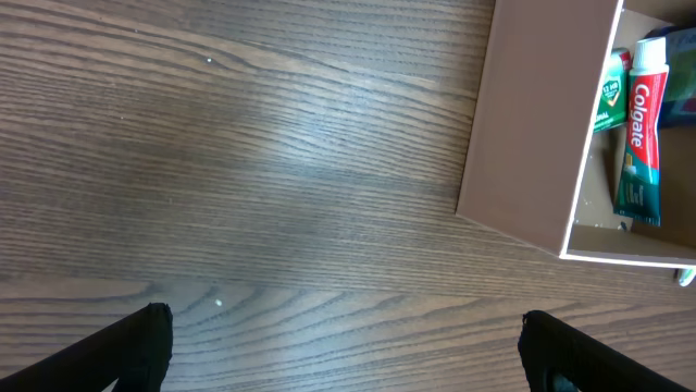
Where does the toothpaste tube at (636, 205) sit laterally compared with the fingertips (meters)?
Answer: 0.241 to the right
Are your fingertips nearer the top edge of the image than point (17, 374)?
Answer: yes
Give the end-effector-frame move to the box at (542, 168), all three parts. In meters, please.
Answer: 0.109 to the right, 0.000 up, 0.114 forward
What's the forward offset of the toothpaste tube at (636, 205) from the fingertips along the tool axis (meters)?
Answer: 0.190
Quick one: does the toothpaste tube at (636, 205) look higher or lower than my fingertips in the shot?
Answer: higher
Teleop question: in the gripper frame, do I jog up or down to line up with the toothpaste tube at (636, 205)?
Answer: down
